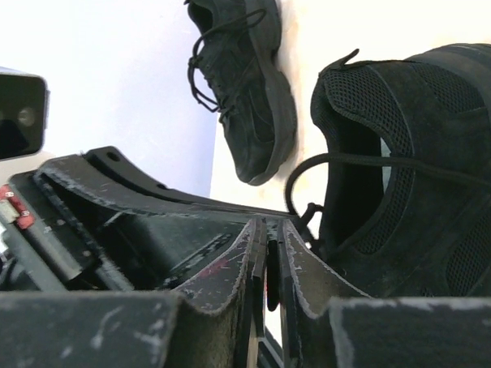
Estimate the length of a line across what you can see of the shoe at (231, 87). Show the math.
Physical size ≈ 12.4 cm
Edge pixels: (193, 94), (285, 79)
Size in pixels = √((285 - 193)² + (94 - 79)²) = 93 px
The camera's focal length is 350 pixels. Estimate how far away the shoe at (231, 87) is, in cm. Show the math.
Distance from the camera = focal length × physical size / size in pixels = 350 × 12.4 / 93 = 46.7 cm
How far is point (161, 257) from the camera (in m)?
0.170
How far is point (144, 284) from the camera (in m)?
0.163
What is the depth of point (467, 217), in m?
0.154
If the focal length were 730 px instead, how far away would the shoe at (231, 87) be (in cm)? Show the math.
Distance from the camera = focal length × physical size / size in pixels = 730 × 12.4 / 93 = 97.3 cm
